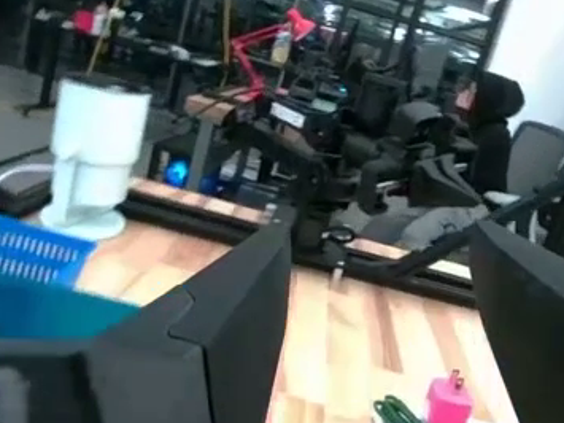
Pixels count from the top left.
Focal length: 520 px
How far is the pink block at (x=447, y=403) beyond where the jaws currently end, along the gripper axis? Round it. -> 9 in.
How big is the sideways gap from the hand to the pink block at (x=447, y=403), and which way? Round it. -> Right 3 in.
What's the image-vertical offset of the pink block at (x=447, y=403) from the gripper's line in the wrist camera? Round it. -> Down 11 in.
